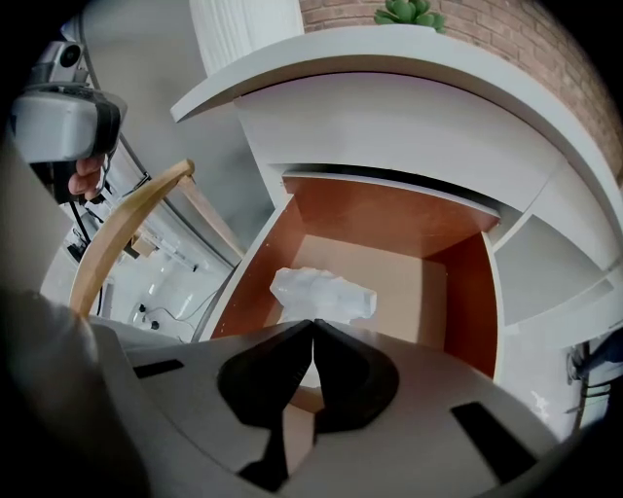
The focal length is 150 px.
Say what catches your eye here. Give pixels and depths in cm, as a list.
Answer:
- open desk drawer [441,247]: 18.7 cm
- crumpled white paper [322,293]: 12.6 cm

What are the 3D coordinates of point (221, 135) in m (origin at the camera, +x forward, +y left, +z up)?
(0.430, 0.355, 0.438)

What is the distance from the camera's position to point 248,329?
6.81 inches

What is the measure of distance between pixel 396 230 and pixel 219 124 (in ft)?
2.239

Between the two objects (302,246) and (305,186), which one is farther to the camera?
(302,246)

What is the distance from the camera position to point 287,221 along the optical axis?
0.695ft

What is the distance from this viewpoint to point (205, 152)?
39.8 cm

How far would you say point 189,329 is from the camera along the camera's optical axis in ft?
2.342

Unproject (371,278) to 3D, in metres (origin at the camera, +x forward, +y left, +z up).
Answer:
(0.228, -0.095, -0.049)

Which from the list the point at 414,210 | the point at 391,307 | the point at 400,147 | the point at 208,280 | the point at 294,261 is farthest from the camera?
the point at 208,280

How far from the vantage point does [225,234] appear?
0.305 meters

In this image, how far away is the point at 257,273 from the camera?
17.2cm

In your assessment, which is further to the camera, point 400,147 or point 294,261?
point 294,261

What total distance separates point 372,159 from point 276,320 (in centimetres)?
24.0

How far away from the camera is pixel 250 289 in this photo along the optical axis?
0.542ft

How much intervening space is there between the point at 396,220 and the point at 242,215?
0.674 meters

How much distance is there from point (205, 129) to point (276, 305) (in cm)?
62.0

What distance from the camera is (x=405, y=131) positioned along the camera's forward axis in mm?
83
